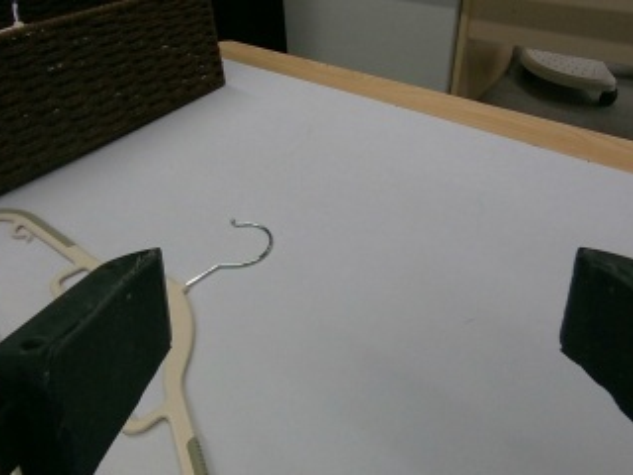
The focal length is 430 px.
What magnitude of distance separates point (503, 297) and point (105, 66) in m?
0.42

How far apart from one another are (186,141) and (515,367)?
371 mm

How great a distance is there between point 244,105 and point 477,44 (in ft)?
4.24

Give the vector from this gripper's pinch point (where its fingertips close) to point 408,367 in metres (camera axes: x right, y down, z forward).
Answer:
(0.042, 0.068, 0.135)

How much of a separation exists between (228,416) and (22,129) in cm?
33.3

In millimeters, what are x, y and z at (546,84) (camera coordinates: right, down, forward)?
(973, -647, 1781)

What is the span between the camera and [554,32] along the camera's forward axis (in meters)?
1.24

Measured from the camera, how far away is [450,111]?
498 millimetres

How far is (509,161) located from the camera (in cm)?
38.6

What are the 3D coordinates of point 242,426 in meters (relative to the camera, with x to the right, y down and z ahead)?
(-0.039, 0.101, 0.229)

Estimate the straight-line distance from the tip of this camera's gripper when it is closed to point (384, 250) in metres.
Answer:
0.21

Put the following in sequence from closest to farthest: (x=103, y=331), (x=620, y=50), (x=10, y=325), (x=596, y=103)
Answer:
1. (x=103, y=331)
2. (x=10, y=325)
3. (x=620, y=50)
4. (x=596, y=103)

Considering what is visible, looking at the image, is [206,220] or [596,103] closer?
[206,220]

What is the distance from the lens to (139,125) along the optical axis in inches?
18.74

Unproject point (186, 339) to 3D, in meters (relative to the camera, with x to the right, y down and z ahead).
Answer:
(-0.081, 0.064, 0.271)

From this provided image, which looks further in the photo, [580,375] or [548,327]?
[548,327]

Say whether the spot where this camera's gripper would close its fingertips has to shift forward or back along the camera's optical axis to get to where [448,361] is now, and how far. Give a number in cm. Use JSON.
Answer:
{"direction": "forward", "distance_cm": 13.5}

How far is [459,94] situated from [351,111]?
48.73 inches

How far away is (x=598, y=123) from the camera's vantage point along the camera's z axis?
5.001 feet

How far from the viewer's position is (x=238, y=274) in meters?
0.31

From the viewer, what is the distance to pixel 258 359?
259mm

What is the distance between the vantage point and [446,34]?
1.41m

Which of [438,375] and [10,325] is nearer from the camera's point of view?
[438,375]

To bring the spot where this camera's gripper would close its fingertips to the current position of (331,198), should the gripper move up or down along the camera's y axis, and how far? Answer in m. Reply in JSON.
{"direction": "up", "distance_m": 0.039}

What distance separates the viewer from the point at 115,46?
16.81 inches

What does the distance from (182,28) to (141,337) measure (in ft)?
1.58

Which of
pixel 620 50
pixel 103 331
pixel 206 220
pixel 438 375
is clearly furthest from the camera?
pixel 620 50
